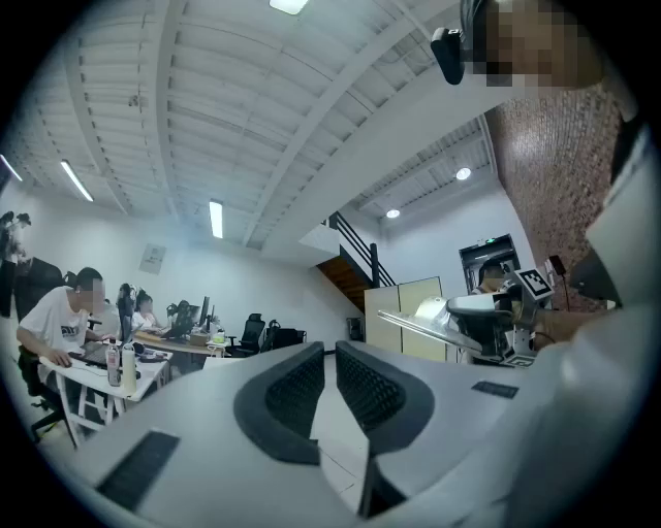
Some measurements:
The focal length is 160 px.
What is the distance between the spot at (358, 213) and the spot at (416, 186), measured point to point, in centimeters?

roughly 338.8 cm

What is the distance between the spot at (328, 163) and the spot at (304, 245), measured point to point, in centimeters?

roughly 211.3 cm

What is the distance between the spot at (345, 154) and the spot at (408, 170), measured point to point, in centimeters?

roughly 616.4 cm

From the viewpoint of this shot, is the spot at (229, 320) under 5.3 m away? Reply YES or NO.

YES

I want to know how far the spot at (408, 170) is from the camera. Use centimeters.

roughly 608.2 cm

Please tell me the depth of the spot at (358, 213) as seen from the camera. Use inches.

roughly 326.1 in

